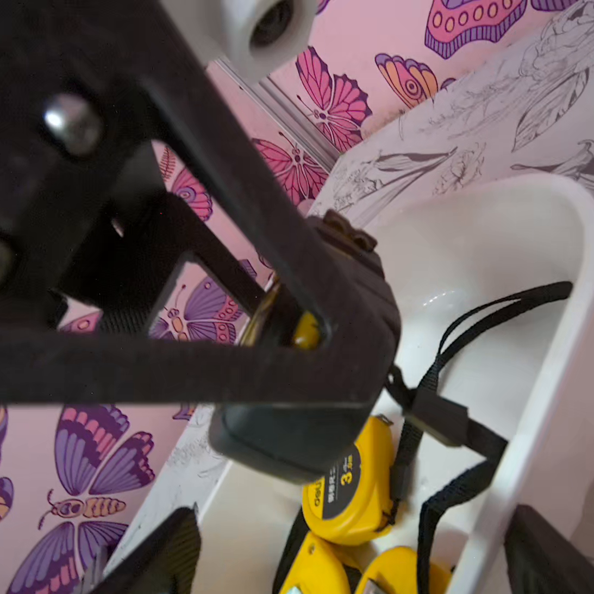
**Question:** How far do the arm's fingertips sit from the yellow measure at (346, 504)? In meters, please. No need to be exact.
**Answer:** around 0.10 meters

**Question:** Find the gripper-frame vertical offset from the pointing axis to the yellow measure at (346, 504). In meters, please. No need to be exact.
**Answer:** 0.07 meters down

